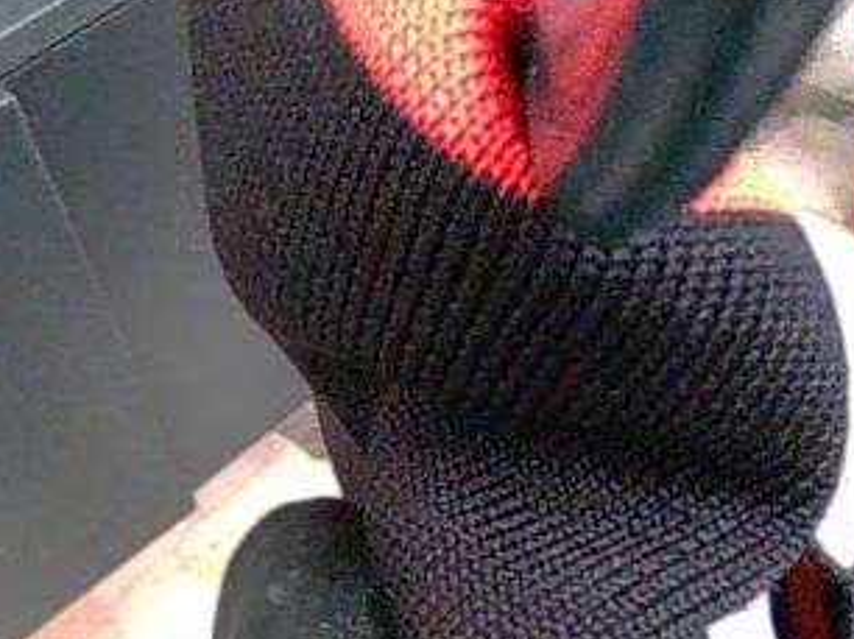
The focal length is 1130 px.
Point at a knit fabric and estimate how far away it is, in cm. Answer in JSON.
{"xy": [587, 442], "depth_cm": 6.4}
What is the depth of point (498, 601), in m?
0.064
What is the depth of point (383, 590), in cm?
7.1
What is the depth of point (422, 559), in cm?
6.6
